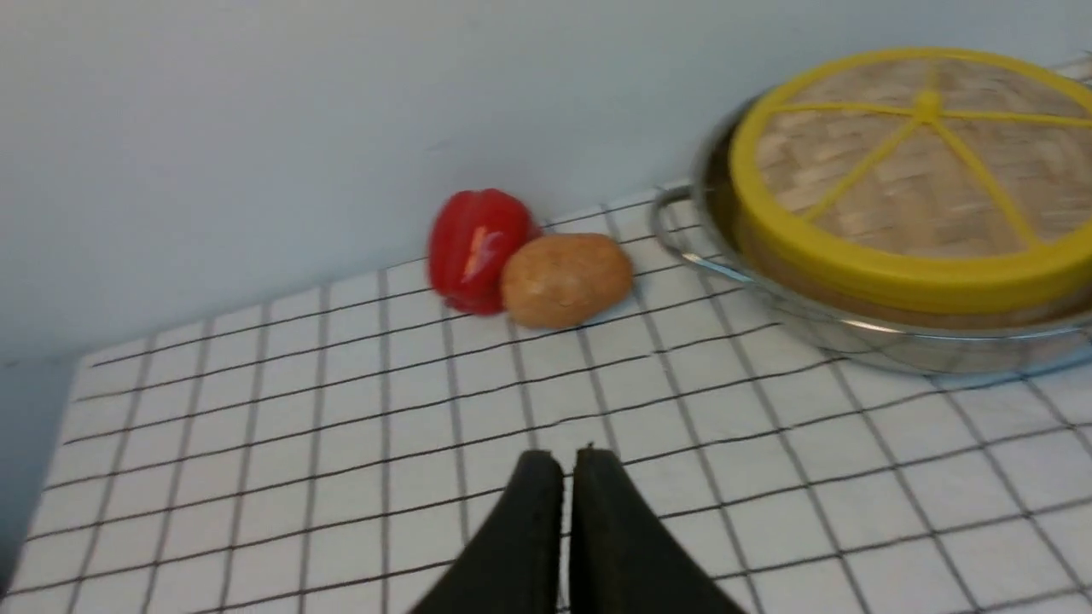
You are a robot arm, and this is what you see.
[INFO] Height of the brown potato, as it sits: 6 centimeters
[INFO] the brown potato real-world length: 9 centimeters
